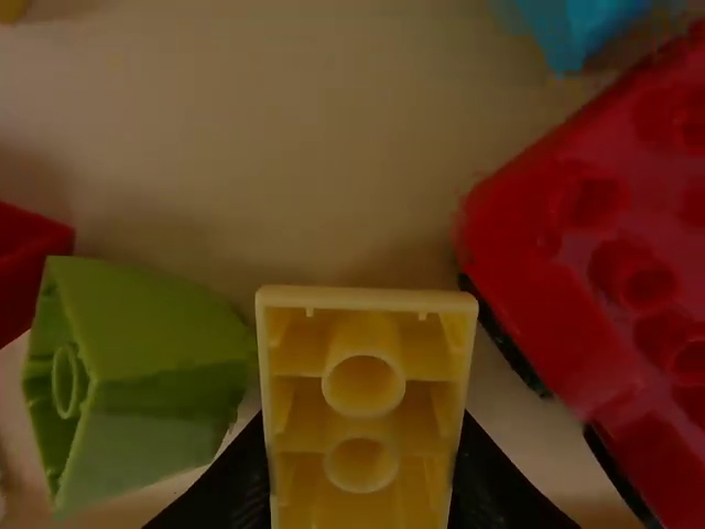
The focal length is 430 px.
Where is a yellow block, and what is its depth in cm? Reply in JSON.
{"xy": [360, 420], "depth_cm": 7.2}
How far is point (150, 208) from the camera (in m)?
0.083
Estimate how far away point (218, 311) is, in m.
0.087
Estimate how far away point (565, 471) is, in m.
0.103
